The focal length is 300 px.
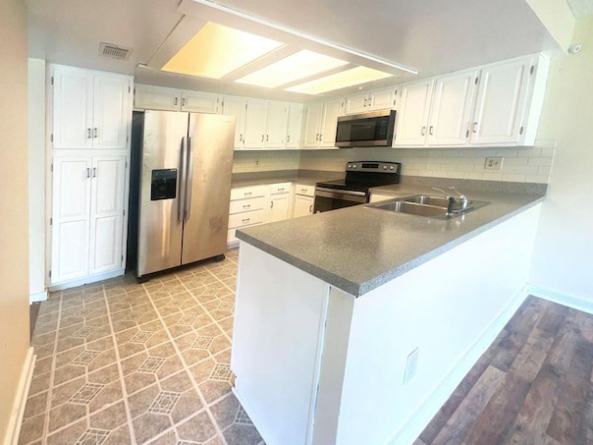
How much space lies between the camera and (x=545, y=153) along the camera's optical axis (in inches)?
105

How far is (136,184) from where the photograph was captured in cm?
310

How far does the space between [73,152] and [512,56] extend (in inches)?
144

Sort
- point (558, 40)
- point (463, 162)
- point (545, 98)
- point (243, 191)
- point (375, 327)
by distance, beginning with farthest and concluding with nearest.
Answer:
point (243, 191) > point (463, 162) > point (545, 98) > point (558, 40) > point (375, 327)

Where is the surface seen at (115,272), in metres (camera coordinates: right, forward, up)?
(-1.80, 3.03, -0.50)

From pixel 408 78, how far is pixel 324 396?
2946 mm

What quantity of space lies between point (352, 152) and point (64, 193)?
3.27 m

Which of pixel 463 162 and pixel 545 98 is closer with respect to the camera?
pixel 545 98

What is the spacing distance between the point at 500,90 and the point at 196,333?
3.08 metres

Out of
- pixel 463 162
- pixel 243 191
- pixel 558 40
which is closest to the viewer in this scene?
pixel 558 40

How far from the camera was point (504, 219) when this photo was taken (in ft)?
5.89

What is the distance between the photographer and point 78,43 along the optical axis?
202cm

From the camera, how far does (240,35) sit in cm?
214

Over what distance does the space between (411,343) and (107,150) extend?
2.89 meters

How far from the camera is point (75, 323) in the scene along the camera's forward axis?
2.21 m

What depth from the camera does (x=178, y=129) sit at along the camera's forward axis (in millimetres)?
2853

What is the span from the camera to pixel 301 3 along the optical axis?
153 cm

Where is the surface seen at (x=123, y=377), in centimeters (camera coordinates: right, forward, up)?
(-98, 172, -88)

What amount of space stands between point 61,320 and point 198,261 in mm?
1415

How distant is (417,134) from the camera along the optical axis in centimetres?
312

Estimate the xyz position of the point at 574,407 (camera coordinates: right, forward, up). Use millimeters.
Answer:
(1483, 1596, -983)

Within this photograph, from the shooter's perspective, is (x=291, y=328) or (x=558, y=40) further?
(x=558, y=40)

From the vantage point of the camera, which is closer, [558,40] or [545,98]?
[558,40]
